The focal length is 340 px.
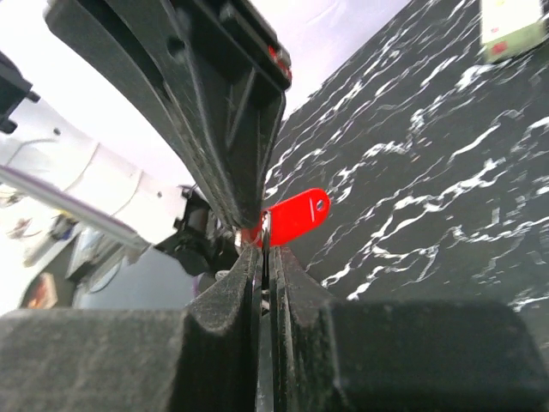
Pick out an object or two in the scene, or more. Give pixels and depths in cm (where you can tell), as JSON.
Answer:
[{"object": "thin silver keyring", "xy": [266, 227]}, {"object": "red key", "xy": [296, 215], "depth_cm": 18.7}]

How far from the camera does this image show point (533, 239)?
290 millimetres

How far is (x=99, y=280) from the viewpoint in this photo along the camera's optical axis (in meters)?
0.843

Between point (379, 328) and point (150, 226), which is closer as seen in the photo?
point (379, 328)

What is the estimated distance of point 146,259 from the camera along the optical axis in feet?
2.436

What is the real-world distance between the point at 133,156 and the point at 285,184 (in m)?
0.353

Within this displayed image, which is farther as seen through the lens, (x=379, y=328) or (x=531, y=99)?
(x=531, y=99)

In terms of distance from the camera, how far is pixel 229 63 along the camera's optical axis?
0.162m

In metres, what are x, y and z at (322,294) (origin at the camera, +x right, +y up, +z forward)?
(0.013, -0.023, 0.090)

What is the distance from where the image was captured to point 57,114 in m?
0.340

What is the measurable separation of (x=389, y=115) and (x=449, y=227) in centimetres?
21.0

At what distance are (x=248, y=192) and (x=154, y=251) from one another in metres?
0.643

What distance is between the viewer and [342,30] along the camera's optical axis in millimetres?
638

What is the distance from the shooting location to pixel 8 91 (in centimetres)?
30.0

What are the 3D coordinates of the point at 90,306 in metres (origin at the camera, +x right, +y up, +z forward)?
(-0.439, -0.232, 0.796)

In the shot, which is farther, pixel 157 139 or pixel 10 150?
pixel 157 139

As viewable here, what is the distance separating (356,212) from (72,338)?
420mm

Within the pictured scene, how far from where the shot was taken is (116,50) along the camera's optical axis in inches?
5.55
